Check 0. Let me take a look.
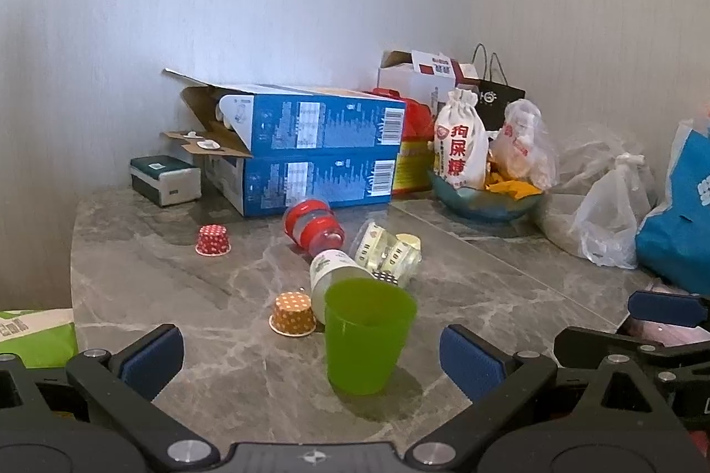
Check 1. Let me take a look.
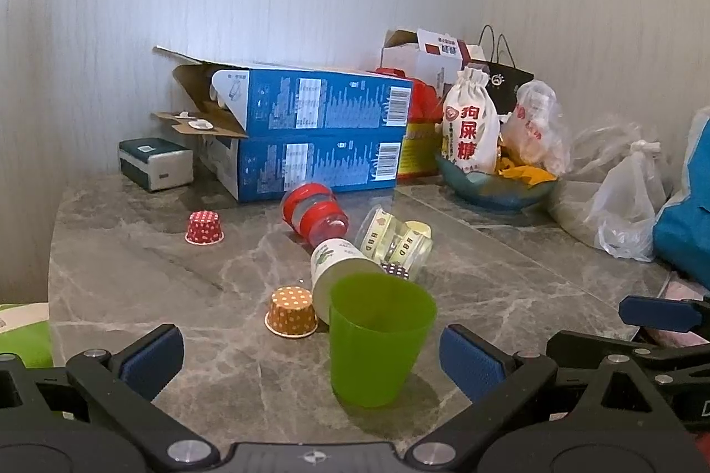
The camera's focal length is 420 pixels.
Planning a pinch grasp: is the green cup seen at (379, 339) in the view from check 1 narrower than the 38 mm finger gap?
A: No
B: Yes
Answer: A
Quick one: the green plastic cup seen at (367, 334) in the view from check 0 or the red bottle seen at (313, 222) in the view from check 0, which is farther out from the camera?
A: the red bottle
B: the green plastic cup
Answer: A
